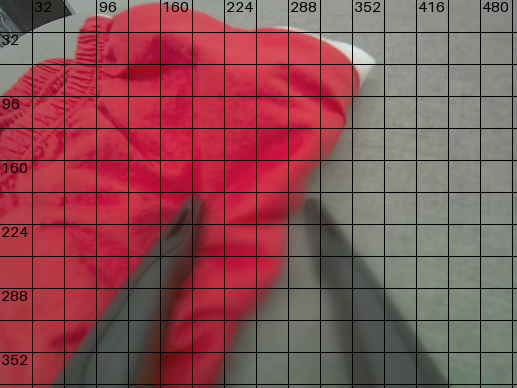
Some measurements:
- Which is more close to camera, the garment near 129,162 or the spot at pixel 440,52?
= garment near 129,162
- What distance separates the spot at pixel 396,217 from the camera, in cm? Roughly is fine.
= 9
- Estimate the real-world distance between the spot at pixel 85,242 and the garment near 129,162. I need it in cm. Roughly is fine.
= 3
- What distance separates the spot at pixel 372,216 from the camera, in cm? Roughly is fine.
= 9
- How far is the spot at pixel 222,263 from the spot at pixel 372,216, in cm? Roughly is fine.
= 5
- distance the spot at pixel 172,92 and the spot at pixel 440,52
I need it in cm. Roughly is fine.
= 14
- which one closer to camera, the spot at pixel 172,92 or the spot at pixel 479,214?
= spot at pixel 479,214
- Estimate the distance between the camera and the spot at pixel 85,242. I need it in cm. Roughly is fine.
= 9
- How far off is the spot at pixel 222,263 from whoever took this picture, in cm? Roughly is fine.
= 8
